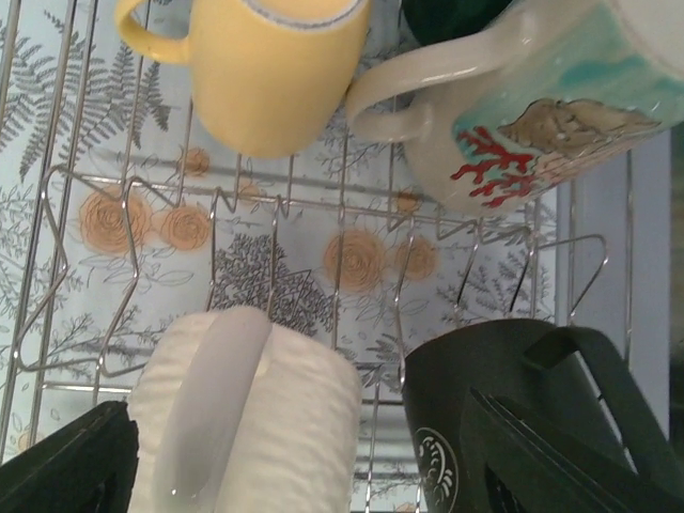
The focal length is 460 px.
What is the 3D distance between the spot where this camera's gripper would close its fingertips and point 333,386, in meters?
0.074

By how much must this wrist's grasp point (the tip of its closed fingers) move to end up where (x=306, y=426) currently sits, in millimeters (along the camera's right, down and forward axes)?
(-5, 22, 58)

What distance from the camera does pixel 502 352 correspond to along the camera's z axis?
19.9 cm

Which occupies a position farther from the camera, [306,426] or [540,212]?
[540,212]

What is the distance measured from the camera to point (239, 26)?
0.164m

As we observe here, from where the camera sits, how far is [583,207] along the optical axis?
1.138ft

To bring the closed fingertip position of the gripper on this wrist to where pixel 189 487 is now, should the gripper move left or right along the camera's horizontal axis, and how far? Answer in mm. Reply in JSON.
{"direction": "left", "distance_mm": 29}

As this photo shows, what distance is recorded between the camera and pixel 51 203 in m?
0.247

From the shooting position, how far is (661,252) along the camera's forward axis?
0.306 metres

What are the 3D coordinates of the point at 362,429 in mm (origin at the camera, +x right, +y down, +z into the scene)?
(12, 107, 285)

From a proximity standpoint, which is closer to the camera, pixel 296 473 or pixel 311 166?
pixel 296 473

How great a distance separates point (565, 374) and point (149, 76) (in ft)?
0.889

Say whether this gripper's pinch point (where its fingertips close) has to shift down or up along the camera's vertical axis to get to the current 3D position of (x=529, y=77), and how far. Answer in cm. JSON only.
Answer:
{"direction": "up", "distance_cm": 10.3}

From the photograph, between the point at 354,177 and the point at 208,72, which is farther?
the point at 354,177

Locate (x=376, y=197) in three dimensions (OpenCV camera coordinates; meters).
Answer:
(0.022, -0.039, 0.303)

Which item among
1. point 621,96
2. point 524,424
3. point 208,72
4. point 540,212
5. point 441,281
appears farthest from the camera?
point 540,212

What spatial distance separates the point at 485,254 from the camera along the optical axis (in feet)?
1.053

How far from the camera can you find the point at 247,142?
0.785ft

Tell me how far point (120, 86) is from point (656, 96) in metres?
0.263

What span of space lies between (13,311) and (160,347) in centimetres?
13.1

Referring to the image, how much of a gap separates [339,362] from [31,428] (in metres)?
0.186

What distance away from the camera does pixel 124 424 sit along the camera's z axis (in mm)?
87

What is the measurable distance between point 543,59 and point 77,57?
0.249 metres

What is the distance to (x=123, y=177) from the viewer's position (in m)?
0.257

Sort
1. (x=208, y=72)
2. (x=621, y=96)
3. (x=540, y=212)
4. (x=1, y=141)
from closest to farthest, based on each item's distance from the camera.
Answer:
(x=621, y=96)
(x=208, y=72)
(x=1, y=141)
(x=540, y=212)

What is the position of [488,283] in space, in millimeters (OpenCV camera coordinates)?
(98, 18, 319)

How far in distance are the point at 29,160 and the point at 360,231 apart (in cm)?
20.0
